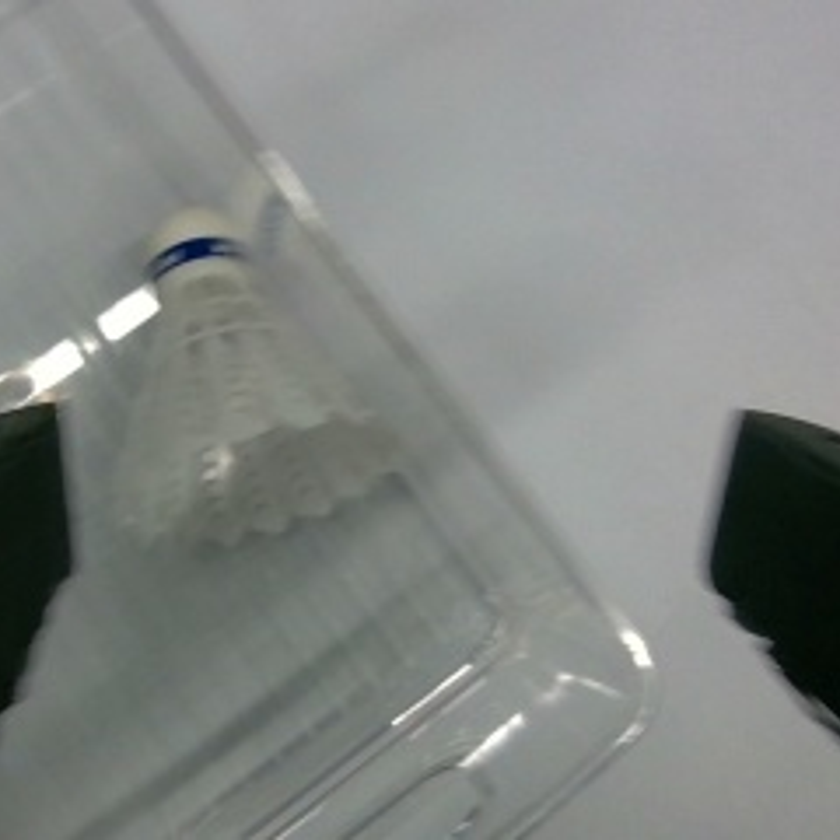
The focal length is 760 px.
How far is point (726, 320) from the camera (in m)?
0.212
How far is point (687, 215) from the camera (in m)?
0.215
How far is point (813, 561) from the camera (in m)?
0.078
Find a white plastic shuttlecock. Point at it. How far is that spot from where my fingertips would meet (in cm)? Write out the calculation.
Where the fingertips would meet: pixel (387, 471), depth ≈ 11.4 cm
White plastic shuttlecock: pixel (257, 446), depth ≈ 19.9 cm
Forward = object depth − fingertip depth = 19.9 − 11.4 = 8.5 cm
Right of the fingertips ≈ -2.7 cm
Down from the fingertips ≈ -0.1 cm
Straight-line distance = √(forward² + right² + down²) = √(8.5² + (-2.7)² + (-0.1)²) = 8.9 cm
